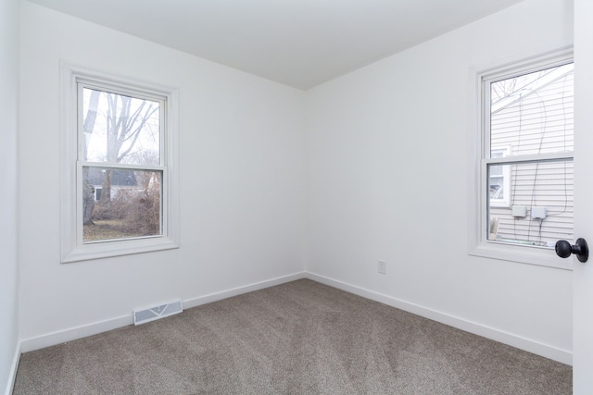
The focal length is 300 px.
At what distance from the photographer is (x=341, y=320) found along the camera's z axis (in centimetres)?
265

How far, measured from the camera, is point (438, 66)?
8.60 ft

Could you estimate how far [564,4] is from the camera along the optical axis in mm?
1970

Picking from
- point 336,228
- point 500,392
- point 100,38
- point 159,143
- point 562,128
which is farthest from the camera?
point 336,228

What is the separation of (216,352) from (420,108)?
2.60 meters

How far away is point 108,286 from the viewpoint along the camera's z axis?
2.52 metres

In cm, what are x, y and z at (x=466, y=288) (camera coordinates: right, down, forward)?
(138, 74, 247)

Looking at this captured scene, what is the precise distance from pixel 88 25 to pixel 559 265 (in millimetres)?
3837

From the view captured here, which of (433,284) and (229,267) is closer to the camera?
(433,284)

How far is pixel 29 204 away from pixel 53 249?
360 millimetres

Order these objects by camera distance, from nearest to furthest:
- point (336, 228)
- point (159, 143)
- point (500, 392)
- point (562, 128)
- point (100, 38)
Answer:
1. point (500, 392)
2. point (562, 128)
3. point (100, 38)
4. point (159, 143)
5. point (336, 228)

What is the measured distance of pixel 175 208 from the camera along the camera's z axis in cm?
289

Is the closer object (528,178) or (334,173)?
(528,178)

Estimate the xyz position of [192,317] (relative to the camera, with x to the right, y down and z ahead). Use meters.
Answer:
(-0.93, 1.07, 2.72)

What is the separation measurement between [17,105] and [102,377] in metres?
1.86

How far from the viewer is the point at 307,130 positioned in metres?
3.93

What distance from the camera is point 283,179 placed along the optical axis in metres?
3.76

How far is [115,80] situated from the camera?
99.7 inches

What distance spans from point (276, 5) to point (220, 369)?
2528 millimetres

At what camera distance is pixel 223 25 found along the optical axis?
246cm

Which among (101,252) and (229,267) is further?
(229,267)

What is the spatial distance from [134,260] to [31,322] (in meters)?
0.76

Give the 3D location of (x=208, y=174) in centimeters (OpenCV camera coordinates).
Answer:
(-90, -24, 310)
